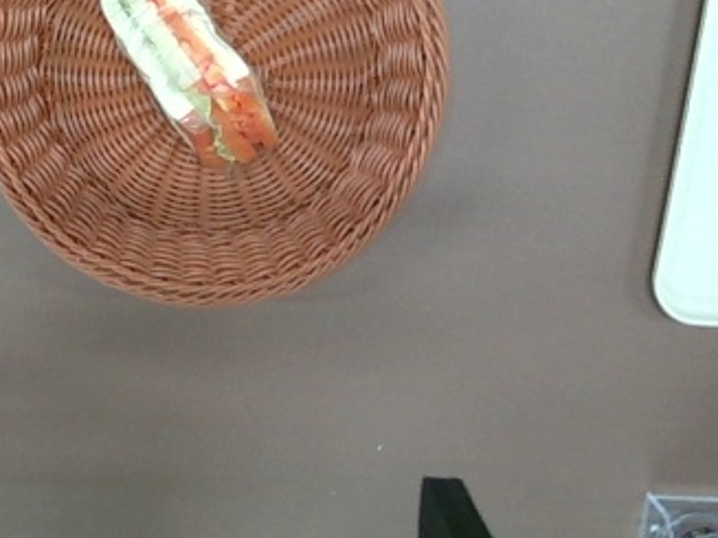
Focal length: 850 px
Operator: How far ahead, along the approach direction, is the reddish-brown wicker basket seen at (345, 121) from the gripper fingers? Report lengths in cm. Round it.
Robot: 41 cm
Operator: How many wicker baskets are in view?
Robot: There is one wicker basket.
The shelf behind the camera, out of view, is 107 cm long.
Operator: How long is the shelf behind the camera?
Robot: 107 cm
Operator: How far ahead of your fingertips is the sandwich seen at (187, 58), counting only the way the gripper faces? Report lengths in cm. Round it.
Robot: 31 cm
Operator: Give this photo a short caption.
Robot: Wrapped sandwich in a wicker basket
Operator: To line the hand up with the reddish-brown wicker basket seen at (345, 121), how far left or right, and how far up or down? Report lengths in cm. Round it.
Robot: 9 cm right / 5 cm up
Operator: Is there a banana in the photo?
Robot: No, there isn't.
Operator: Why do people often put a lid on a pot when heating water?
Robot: A lid keeps the heat in, so the water boils sooner.
